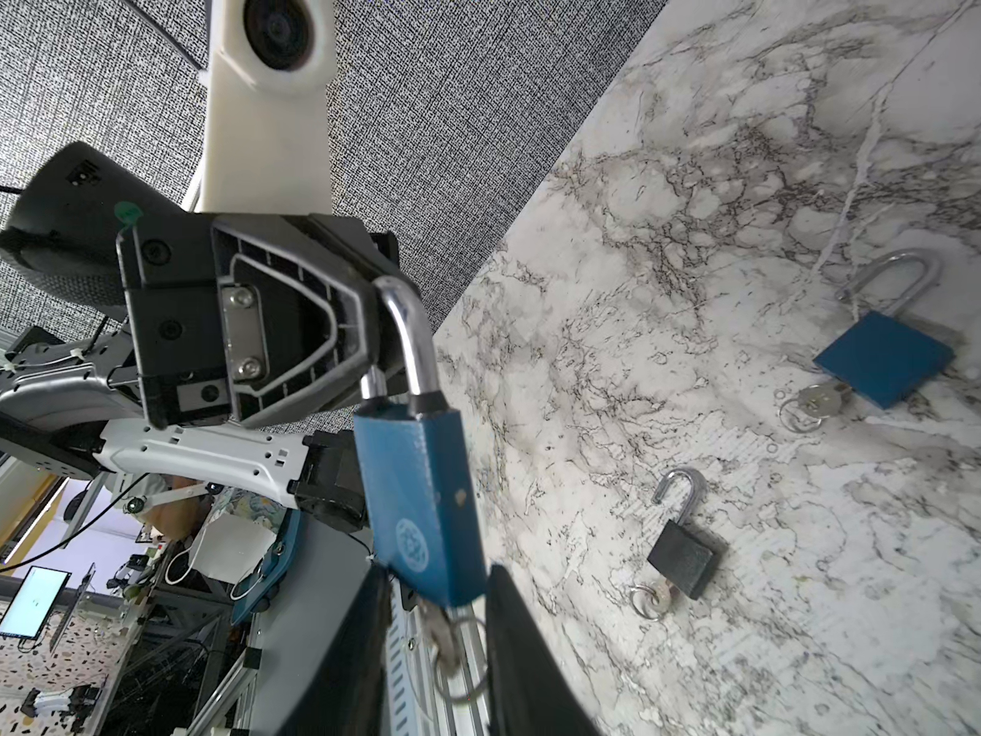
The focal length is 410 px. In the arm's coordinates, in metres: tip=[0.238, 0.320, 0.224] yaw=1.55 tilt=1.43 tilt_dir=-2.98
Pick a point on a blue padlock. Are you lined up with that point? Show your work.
Blue padlock: at (422, 497)
Where the gripper would land, going straight down: (811, 718)
Error right in the picture: about 0.020 m, after correcting for the viewing angle (in raw pixels, the point is left of the landing spot)
Error up in the picture: about 0.005 m
Picture right, in the arm's axes = (cos(yaw), sin(yaw)) = (cos(1.55), sin(1.55)) = (0.021, 1.000)
Picture up, in the arm's axes = (-sin(yaw), cos(yaw)) = (-1.000, 0.021)
Move = error right * picture right + error up * picture up = 0.020 * (0.021, 1.000) + 0.005 * (-1.000, 0.021) = (-0.005, 0.020) m
Goal = tip + move = (0.238, 0.320) + (-0.005, 0.020) = (0.233, 0.340) m
Length of the move = sqrt((-0.005)^2 + 0.020^2) = 0.021 m
Lined up (within 0.02 m)? 0.021 >= 0.02, so no
